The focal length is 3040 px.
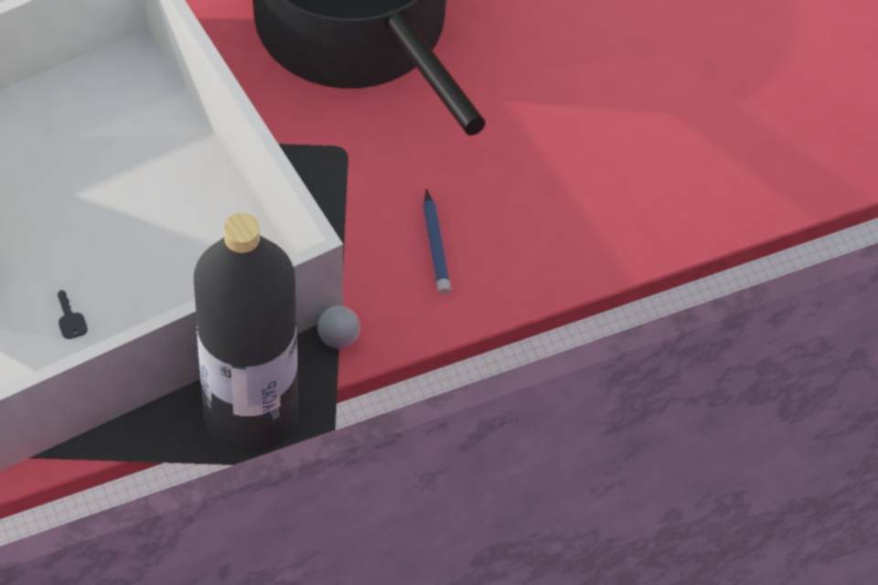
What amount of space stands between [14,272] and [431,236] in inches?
15.73

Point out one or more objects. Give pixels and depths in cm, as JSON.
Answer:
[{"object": "ball", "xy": [338, 327], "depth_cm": 283.8}, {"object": "bottle", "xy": [247, 338], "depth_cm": 263.5}]

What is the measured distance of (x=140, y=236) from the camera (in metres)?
2.926

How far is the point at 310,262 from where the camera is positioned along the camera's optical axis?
2.784m

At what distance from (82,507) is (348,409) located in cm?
35.8

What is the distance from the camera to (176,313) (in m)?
2.744

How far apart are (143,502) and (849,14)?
1064 millimetres

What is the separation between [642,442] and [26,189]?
2.306 feet

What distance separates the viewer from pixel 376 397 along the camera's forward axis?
3862 mm

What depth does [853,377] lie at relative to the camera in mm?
2679

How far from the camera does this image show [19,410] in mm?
2723

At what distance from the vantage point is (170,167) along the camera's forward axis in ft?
9.743

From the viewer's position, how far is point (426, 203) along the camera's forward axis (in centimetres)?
294.5

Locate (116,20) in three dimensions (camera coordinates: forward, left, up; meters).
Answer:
(3.023, 0.320, 0.270)

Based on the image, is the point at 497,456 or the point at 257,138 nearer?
the point at 497,456

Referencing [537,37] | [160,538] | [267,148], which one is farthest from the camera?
[537,37]

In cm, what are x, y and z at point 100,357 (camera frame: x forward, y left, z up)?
(272.3, 30.3, -5.8)

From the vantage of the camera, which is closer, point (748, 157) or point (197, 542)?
point (197, 542)
